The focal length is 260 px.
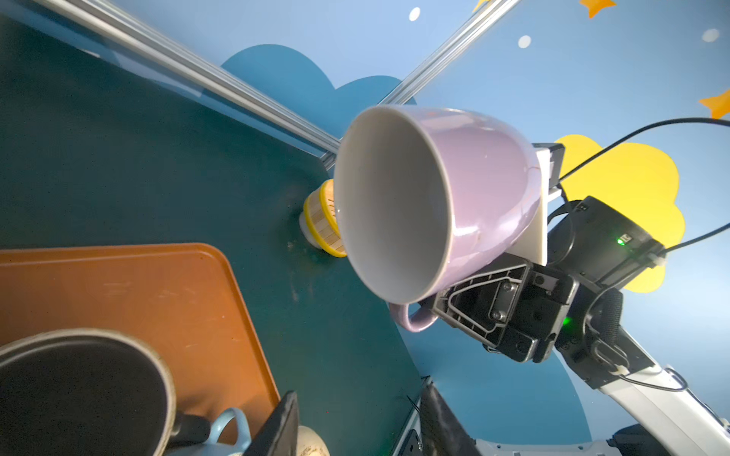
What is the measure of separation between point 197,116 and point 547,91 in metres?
0.754

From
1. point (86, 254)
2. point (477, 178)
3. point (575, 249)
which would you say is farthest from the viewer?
point (86, 254)

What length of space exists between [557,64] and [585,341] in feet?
2.101

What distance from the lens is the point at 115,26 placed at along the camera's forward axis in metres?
0.327

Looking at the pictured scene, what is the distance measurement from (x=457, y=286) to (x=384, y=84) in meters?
0.684

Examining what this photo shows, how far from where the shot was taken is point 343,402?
17.47 inches

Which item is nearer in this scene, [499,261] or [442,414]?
[442,414]

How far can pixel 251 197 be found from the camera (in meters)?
0.472

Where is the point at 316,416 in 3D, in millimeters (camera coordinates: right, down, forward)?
(-66, 239, 387)

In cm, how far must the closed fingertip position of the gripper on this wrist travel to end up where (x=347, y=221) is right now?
8.6

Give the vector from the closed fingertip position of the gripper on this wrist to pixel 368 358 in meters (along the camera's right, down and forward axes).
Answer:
(0.019, 0.175, 0.457)

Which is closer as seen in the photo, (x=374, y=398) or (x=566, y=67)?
(x=374, y=398)

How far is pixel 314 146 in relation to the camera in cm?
71.7

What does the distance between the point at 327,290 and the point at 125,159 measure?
0.368m

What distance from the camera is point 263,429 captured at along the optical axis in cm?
7.0

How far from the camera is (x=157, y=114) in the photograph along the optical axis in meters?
0.387

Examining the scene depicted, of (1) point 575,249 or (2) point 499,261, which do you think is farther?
(1) point 575,249

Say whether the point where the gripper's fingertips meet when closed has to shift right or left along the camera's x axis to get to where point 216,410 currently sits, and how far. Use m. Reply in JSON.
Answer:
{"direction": "left", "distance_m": 0.161}

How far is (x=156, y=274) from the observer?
11.54 inches

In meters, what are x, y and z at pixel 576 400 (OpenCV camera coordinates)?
(0.515, 0.338, 0.603)

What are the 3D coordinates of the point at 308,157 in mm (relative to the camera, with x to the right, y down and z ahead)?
(-145, -234, 714)

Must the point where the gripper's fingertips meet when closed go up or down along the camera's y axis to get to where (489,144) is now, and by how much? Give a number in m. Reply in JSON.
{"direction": "up", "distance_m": 0.093}

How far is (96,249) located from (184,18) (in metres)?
0.356

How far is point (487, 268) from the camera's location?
0.577 ft

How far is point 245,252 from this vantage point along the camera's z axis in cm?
40.9

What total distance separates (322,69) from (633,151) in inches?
27.37

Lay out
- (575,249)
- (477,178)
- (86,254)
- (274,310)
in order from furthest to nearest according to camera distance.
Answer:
(274,310) → (86,254) → (575,249) → (477,178)
